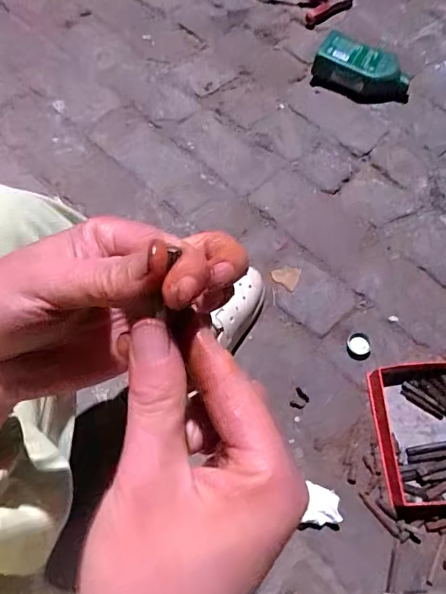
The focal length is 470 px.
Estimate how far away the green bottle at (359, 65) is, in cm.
106.7
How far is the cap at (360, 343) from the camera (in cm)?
81.6
